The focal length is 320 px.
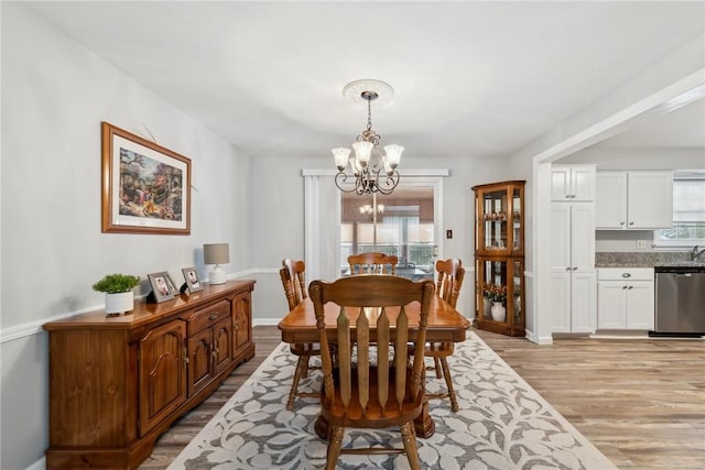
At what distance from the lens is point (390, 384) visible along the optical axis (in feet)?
5.55

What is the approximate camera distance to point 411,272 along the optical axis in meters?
4.75

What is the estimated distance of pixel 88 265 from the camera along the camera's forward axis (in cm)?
198

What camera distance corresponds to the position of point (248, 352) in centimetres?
322

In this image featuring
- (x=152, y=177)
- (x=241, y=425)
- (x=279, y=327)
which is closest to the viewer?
(x=279, y=327)

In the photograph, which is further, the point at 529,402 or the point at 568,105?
the point at 568,105

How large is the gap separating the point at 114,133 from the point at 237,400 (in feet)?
6.92

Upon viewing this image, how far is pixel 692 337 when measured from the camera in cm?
393

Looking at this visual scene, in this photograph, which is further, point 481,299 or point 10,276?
point 481,299

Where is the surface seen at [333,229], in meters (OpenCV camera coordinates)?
(-0.28, -0.08, 4.63)

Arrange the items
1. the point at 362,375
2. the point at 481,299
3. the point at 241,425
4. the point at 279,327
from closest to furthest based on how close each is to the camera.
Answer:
1. the point at 362,375
2. the point at 279,327
3. the point at 241,425
4. the point at 481,299

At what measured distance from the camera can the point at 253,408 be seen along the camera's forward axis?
233 centimetres

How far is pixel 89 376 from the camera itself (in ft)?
5.52

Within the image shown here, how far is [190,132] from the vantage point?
10.2 feet

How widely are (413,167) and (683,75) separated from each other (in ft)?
9.58

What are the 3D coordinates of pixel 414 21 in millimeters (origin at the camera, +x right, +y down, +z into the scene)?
(338, -1162, 1737)

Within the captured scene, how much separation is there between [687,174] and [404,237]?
4.03 m

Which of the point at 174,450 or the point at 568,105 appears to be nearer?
the point at 174,450

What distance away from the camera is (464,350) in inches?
137

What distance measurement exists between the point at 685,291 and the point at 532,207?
6.90 ft

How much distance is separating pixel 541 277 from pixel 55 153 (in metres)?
4.48

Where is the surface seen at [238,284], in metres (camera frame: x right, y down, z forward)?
(-1.10, 0.48, 3.08)

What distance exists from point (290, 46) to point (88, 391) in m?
2.24
